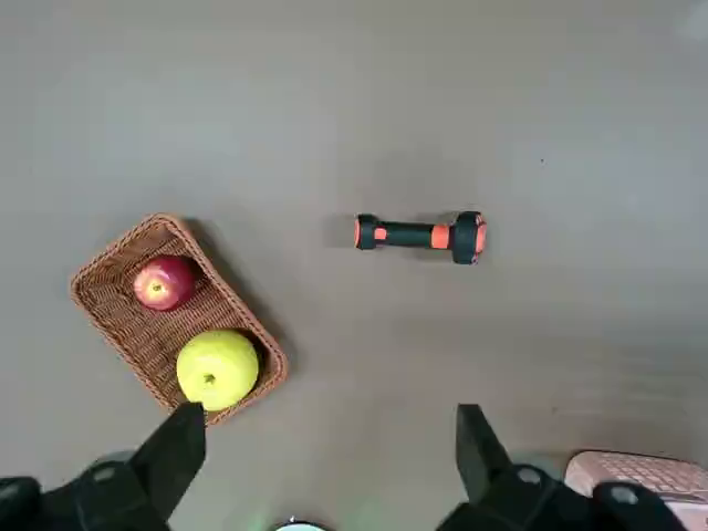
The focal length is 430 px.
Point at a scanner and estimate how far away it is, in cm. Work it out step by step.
Location: (419, 233)
Edges: (354, 238), (485, 238)
Size in the image = 485 - 354 = 131 px
Real size: about 17.3 cm
Distance from the camera = focal length * real size / size in the image = 430 * 17.3 / 131 = 56.8 cm
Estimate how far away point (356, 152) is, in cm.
62.6
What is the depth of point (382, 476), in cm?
71.2
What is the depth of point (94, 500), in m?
0.091
